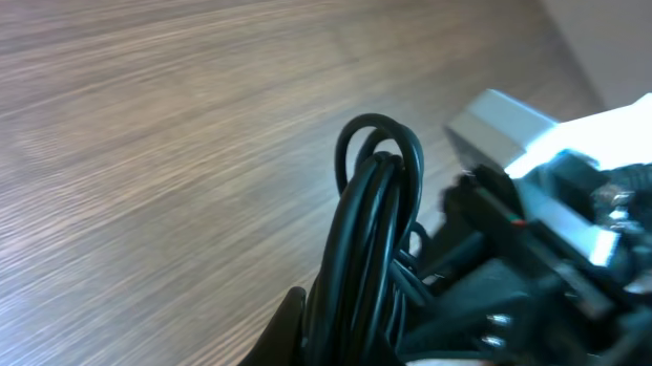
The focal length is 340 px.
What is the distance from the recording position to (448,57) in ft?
1.689

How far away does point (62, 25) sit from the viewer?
11.17 inches

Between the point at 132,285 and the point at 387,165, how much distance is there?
0.809 feet

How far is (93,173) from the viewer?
0.871 ft

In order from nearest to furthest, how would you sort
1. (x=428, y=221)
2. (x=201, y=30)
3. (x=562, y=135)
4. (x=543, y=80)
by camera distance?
(x=562, y=135) < (x=201, y=30) < (x=428, y=221) < (x=543, y=80)

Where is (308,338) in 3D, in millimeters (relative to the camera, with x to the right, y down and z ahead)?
(-4, 33, 72)

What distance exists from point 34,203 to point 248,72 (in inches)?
8.39

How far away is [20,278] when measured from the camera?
22.9 centimetres

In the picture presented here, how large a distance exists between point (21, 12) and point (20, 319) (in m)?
0.238

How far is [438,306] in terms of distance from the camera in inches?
5.70

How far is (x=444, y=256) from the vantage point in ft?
0.527

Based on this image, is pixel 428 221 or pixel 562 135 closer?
pixel 562 135

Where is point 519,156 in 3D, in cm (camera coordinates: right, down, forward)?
(6.7, -0.9, 11.7)

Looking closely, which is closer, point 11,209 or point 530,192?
point 530,192

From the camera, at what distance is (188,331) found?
0.265m

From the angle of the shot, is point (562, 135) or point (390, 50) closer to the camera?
point (562, 135)

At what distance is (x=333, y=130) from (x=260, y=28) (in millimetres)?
137

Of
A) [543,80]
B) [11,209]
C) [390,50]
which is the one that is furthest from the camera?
[543,80]

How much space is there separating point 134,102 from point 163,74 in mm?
38

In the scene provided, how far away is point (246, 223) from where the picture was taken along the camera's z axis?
0.309 meters

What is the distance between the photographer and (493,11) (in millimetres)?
615

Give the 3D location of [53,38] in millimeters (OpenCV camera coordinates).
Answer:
(-225, -119, 278)

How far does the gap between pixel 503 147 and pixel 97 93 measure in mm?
307
